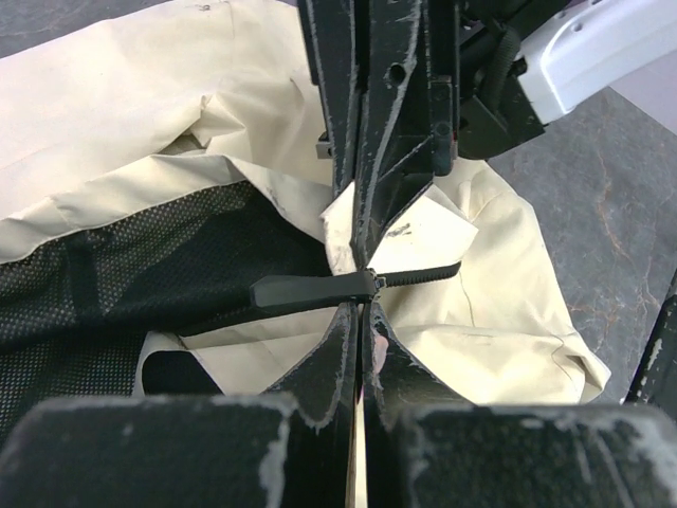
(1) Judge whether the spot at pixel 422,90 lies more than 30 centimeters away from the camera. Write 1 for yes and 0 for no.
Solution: 0
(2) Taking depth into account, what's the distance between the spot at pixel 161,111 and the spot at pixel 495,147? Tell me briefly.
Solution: About 24.1 centimeters.
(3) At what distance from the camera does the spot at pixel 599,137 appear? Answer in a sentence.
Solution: That's 61.7 centimeters.
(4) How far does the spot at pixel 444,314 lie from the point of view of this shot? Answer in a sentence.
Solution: I'd estimate 34.2 centimeters.
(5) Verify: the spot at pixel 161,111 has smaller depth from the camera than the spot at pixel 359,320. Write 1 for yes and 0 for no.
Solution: 0
